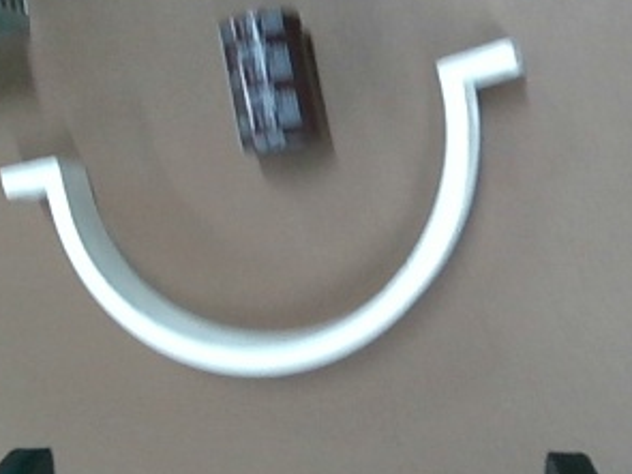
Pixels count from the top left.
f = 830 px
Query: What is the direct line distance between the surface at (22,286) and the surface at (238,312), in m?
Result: 0.096 metres
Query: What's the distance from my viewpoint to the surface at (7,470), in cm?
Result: 14.3 centimetres
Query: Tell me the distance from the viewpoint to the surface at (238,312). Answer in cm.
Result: 32.3 centimetres
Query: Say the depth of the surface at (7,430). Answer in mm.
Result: 359 millimetres
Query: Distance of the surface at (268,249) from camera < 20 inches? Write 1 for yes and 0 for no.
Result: 1
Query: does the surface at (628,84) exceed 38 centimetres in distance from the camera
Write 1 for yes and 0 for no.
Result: 0
